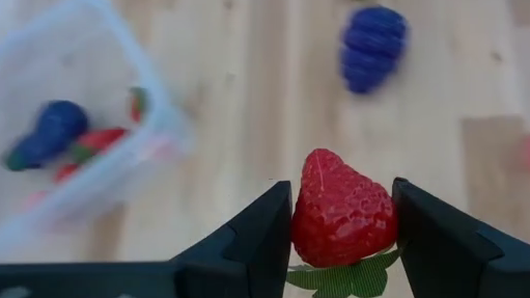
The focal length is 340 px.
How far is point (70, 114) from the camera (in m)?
0.26
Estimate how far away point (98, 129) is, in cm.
29.0
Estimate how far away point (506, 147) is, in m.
0.25
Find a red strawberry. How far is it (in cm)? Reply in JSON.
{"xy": [345, 217], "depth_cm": 9.2}
